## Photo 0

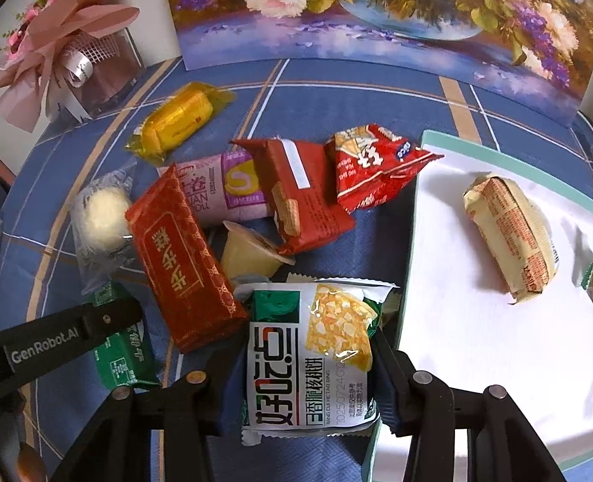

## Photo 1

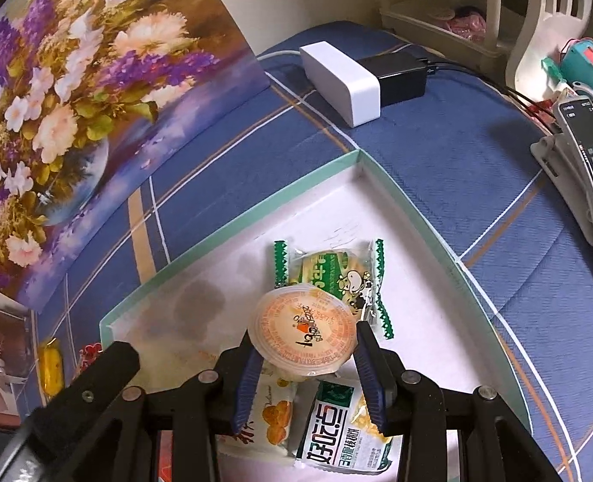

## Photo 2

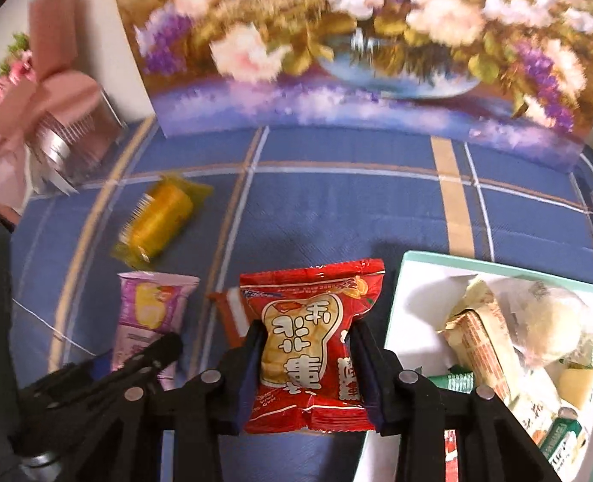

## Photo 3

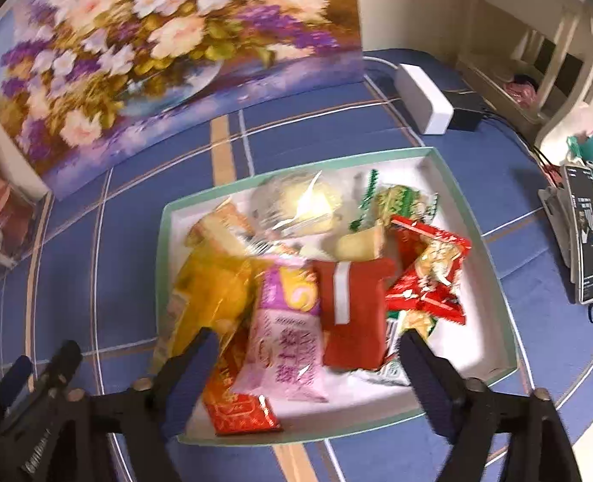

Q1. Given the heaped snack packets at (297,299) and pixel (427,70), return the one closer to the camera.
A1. heaped snack packets at (297,299)

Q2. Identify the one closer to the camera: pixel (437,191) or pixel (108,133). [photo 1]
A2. pixel (437,191)

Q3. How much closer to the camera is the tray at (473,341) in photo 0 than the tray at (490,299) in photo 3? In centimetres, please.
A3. 5.4

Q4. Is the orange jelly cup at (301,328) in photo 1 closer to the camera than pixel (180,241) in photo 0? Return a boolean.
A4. True

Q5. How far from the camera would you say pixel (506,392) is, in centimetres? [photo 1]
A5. 10.3

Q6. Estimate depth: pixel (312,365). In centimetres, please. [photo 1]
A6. 8.8

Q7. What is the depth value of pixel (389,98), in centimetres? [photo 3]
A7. 32.2

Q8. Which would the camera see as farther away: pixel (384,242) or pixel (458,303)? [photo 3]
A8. pixel (384,242)

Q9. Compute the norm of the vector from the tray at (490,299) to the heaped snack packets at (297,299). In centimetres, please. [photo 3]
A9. 17.1

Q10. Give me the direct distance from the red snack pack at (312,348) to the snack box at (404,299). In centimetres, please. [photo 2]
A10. 12.0

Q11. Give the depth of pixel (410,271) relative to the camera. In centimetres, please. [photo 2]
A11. 18.5

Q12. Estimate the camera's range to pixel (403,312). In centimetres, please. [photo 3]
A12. 17.5

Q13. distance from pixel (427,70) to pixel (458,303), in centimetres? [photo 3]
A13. 42.0

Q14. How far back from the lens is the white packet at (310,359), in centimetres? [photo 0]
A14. 8.8

